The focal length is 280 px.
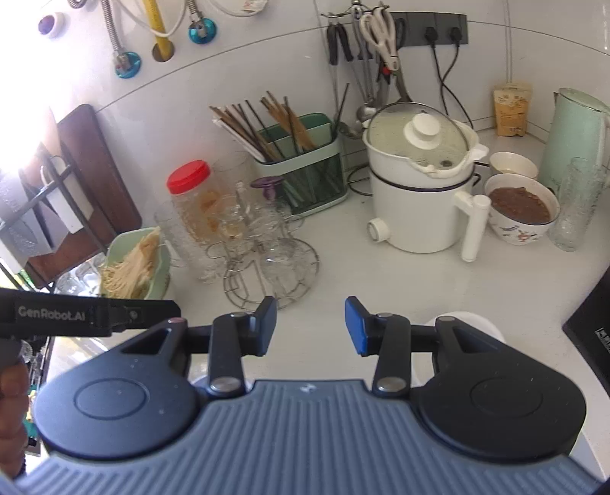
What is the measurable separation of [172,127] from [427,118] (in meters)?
0.461

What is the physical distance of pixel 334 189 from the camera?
0.570 meters

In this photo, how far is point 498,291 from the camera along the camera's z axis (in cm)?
34.7

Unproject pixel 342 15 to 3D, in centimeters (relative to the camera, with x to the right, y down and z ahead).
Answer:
(5.8, -40.0, 39.6)

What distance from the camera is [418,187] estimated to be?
13.81 inches

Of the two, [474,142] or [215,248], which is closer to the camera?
[474,142]

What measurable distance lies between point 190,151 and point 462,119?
0.711 metres

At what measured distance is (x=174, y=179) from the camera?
0.481 m

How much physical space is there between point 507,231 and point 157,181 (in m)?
0.669

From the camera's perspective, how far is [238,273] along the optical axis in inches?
19.27

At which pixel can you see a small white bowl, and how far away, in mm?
[513, 163], 484 mm

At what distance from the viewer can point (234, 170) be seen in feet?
1.606

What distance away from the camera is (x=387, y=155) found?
13.49 inches

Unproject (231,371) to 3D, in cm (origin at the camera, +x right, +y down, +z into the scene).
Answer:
(-1.9, 3.3, 6.1)

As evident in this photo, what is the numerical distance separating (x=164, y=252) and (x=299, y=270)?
22.3 centimetres

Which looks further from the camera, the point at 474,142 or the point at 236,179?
the point at 236,179

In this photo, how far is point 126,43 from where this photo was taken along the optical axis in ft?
1.137
